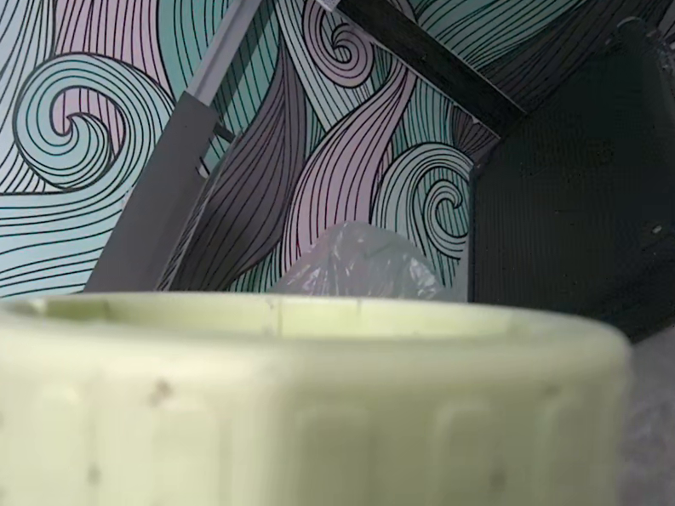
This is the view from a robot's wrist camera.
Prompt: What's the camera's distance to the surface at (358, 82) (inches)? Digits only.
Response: 31

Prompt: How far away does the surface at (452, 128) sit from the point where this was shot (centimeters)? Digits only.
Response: 85

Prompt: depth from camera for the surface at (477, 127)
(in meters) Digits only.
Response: 0.88

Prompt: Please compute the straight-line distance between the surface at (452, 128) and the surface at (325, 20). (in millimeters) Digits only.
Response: 216

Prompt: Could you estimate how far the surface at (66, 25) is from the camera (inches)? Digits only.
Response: 25

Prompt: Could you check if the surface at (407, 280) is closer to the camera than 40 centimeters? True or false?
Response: true

